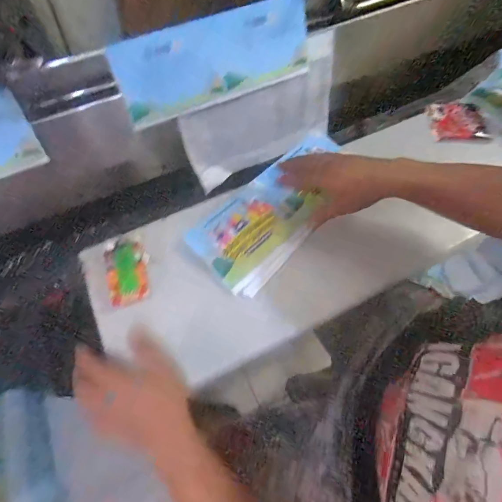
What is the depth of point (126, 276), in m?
0.462
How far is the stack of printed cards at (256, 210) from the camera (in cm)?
52.1
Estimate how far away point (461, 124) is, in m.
0.598
